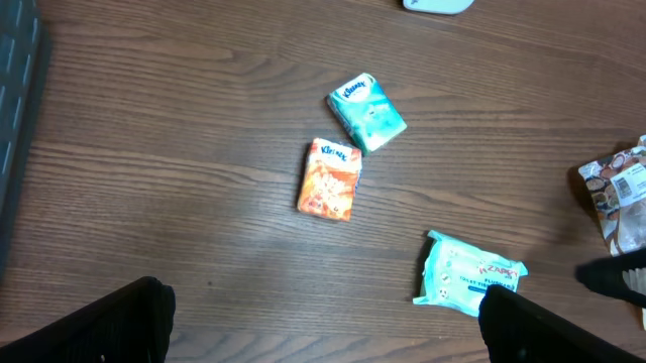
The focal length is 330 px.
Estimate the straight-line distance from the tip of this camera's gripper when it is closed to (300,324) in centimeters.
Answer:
25.3

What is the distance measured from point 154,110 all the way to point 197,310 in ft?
0.642

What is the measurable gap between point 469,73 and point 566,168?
0.180m

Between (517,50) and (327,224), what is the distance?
345 millimetres

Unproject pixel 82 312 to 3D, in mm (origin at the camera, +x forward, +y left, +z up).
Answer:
(70, 53, -28)

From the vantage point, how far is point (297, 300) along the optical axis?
325 millimetres

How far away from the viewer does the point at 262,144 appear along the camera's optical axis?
33.7 cm

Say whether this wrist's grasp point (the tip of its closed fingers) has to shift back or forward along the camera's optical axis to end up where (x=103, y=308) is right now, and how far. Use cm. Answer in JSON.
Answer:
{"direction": "back", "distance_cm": 2.3}

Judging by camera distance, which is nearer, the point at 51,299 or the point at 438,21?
the point at 51,299

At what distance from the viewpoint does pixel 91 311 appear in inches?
2.77

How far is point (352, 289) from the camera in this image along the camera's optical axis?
339mm

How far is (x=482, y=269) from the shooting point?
34.8cm

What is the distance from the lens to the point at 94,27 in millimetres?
314

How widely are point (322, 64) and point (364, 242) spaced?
0.201 m

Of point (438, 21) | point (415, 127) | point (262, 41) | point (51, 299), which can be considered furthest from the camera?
point (438, 21)

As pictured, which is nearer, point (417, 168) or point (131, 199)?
point (131, 199)

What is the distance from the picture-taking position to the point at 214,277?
31.1 cm

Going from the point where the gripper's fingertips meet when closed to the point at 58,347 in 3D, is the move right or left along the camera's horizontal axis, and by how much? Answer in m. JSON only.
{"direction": "left", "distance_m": 0.048}

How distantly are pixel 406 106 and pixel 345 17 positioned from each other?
12.5cm

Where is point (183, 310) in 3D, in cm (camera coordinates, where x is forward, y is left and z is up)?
(30.2, 13.1, -11.8)

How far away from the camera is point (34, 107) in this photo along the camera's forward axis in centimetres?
28.9

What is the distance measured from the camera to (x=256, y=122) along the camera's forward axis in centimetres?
33.9

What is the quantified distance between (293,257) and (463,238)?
197 millimetres

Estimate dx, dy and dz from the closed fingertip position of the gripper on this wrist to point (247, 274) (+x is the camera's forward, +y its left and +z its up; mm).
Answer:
(223, 74, -56)

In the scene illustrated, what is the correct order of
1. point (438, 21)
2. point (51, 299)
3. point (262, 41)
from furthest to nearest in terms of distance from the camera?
point (438, 21), point (262, 41), point (51, 299)

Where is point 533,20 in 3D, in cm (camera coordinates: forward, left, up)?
(44.3, -28.6, 22.2)

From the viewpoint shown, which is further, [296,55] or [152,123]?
[296,55]
